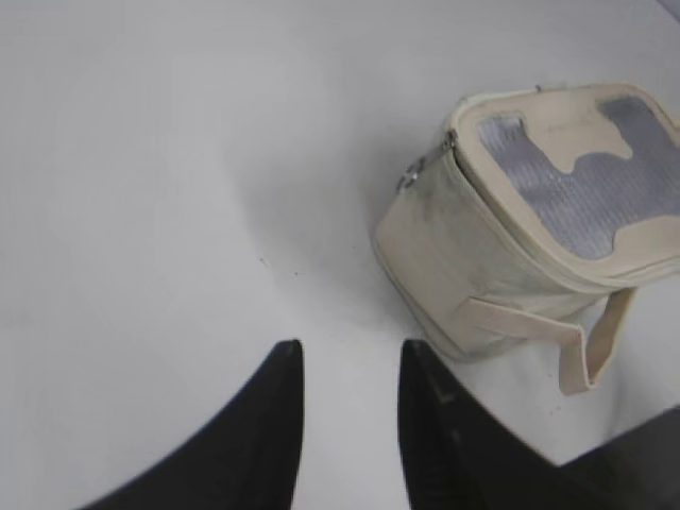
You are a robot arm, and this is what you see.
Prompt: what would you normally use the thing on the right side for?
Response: holding small items

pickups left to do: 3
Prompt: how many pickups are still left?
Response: there are 3 pickups left.

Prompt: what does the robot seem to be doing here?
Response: it seems to be reaching toward a small zippered pouch on a pale surface.

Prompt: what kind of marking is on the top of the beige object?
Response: wavy grey patches

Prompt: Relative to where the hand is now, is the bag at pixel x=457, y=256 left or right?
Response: Right

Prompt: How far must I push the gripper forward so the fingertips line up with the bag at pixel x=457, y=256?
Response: 198 mm

